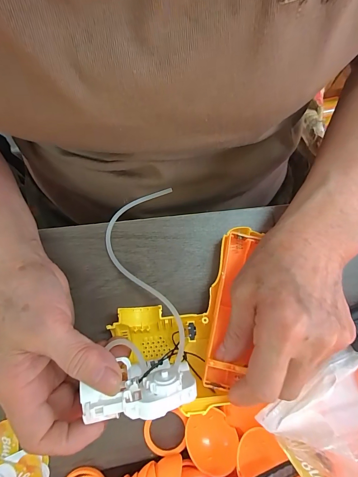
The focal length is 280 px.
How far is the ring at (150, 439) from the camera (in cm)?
21.2
